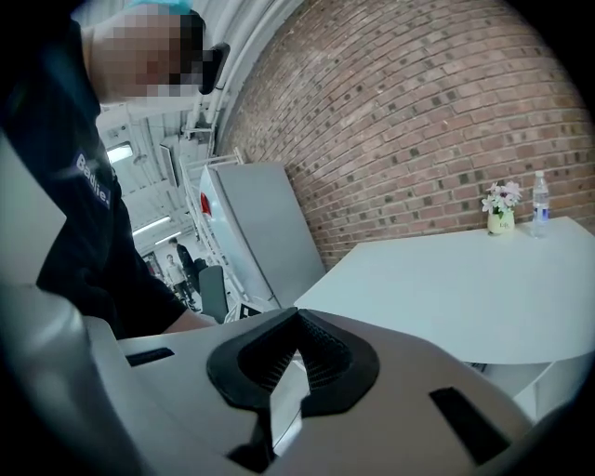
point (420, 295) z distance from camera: 31.2 cm
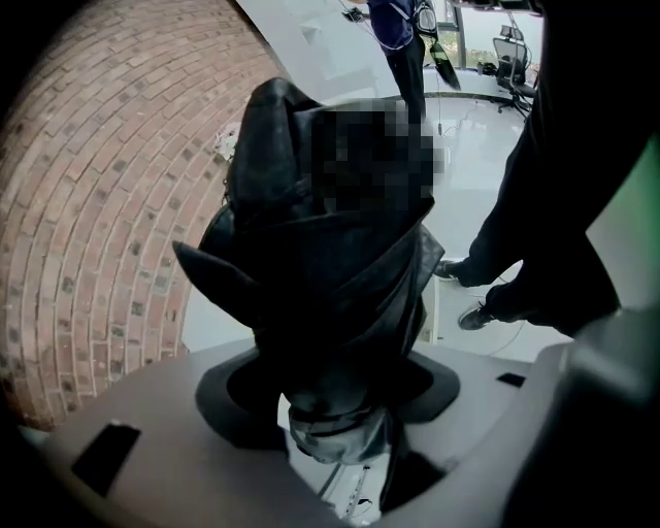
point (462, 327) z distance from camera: 66.8 cm
